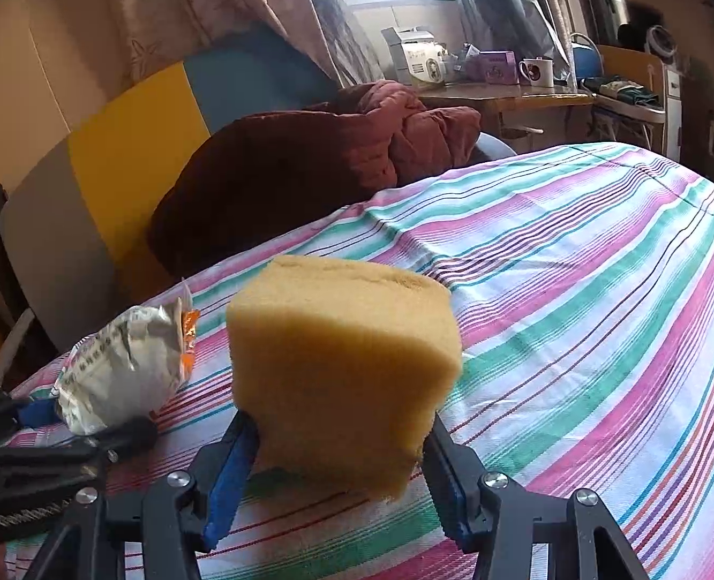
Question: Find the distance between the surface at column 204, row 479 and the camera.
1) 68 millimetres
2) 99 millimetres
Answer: 1

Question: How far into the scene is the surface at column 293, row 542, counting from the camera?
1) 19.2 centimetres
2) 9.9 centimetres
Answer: 2

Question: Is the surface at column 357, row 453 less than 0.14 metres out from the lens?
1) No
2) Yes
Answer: 2

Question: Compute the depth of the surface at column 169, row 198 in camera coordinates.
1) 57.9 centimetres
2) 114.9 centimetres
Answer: 1

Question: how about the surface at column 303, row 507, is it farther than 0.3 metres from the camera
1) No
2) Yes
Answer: 1

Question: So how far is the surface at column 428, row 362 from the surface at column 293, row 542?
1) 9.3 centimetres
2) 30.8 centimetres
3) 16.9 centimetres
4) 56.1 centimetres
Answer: 1

